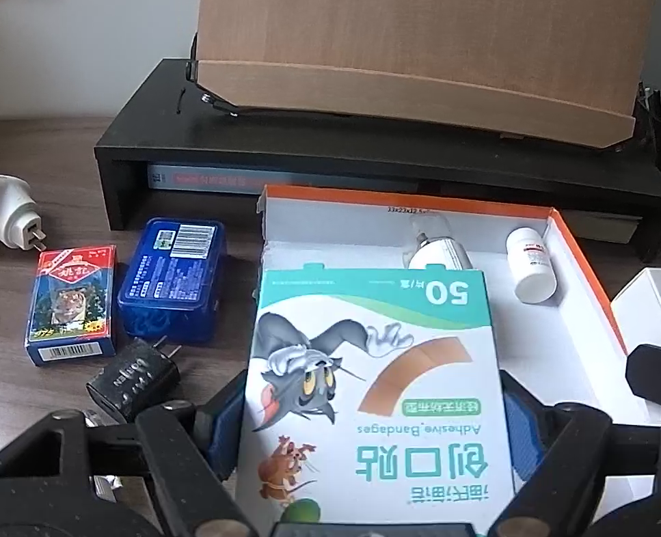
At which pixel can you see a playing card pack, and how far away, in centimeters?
(70, 304), 30.0 centimeters

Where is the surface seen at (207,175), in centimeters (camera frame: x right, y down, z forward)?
(-10.5, -7.8, 42.0)

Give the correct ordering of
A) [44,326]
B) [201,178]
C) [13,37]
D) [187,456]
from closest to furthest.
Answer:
[187,456]
[44,326]
[201,178]
[13,37]

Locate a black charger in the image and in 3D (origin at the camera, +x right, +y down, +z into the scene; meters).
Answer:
(132, 379), at (-0.110, 0.061, 0.263)

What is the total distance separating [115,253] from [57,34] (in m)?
0.324

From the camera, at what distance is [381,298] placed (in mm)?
144

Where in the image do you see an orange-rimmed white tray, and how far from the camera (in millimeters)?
[576,345], 331 millimeters

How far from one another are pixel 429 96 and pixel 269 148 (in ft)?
0.438

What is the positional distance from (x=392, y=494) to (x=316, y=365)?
39 millimetres

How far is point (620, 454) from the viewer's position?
0.086 metres

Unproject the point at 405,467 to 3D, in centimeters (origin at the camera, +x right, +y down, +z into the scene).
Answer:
(1.7, 4.7, 11.2)

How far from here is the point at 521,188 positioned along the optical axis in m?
0.367

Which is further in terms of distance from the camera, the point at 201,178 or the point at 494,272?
the point at 201,178

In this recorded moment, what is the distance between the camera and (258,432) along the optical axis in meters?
0.121

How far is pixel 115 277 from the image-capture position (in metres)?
0.332

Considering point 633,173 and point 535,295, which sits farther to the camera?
point 633,173

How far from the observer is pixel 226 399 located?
12.1 cm

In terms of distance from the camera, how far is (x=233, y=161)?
1.148ft

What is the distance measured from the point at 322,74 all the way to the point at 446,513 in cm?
33.6

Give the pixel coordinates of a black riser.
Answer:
(378,140)

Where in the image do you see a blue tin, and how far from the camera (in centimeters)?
(173,277), 30.8 centimeters

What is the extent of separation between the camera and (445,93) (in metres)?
0.379
